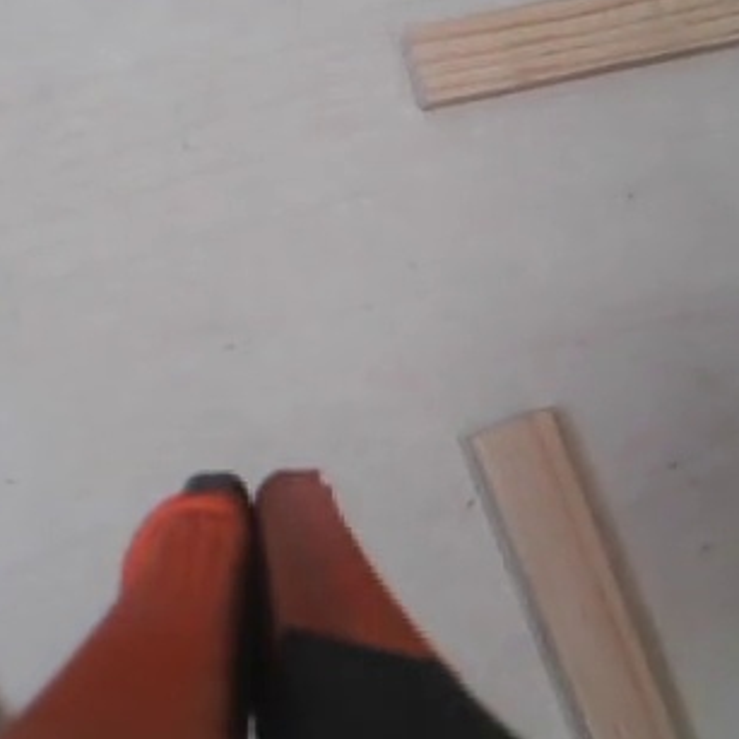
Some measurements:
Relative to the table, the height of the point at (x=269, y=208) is 0 in.
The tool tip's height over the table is 5 in.
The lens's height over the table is 10 in.
